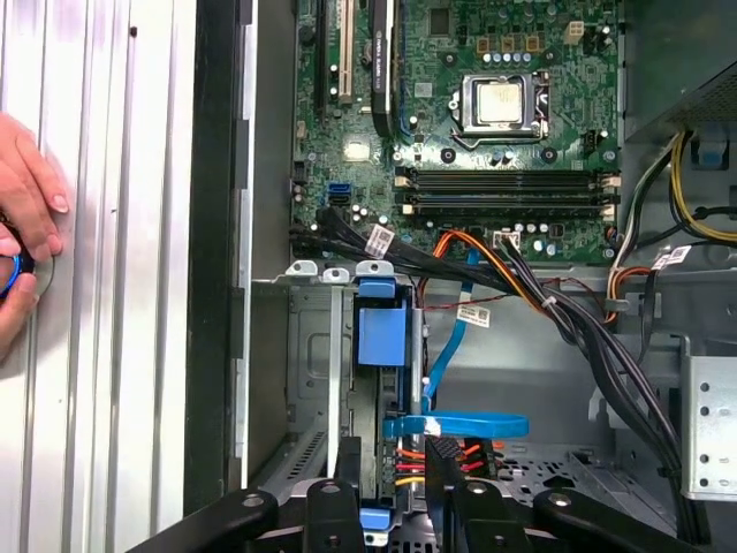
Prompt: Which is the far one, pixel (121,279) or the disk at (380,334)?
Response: pixel (121,279)

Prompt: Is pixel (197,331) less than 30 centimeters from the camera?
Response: yep

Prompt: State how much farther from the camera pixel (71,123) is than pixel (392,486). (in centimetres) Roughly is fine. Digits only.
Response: 20

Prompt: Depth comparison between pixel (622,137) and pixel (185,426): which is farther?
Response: pixel (622,137)

